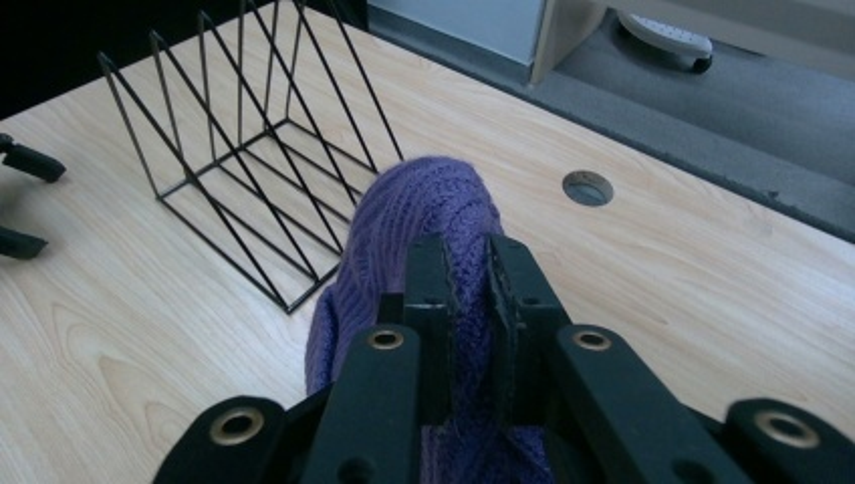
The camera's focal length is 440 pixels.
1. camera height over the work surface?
It's 30.2 centimeters up.
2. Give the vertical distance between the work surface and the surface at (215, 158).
Its height is 0.0 centimeters.
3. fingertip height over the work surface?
I'd estimate 21.0 centimeters.
